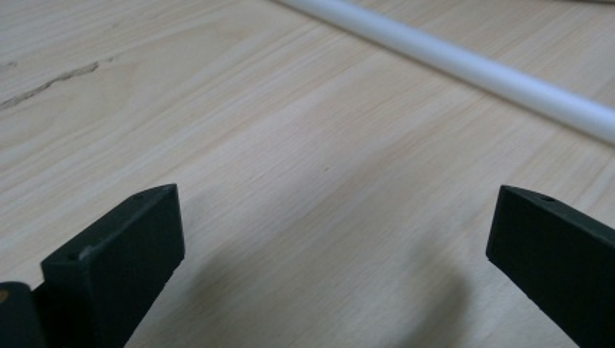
Query: how far between pixel (585, 145) and the white straw at pixel (466, 68)
Answer in a sentence.
Result: It comes to 58 mm.
Query: how far away is the white straw at pixel (466, 68) from the camera in this shot
Tell me briefly.
Result: Close to 143 mm.
Query: How much distance lies between pixel (241, 325) and pixel (269, 193), point to point? Tell me briefly.
Result: Close to 45 mm.
